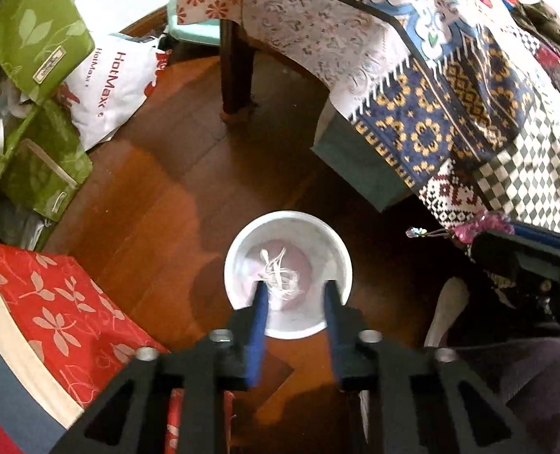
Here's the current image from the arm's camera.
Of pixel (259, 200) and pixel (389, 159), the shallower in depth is pixel (389, 159).
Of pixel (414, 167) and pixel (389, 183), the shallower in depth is pixel (414, 167).
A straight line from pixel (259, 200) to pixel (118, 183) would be 36.0 cm long.
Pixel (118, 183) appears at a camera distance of 52.1 cm.
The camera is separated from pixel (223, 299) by 50.8 cm.
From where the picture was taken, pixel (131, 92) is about 49.9 cm away.
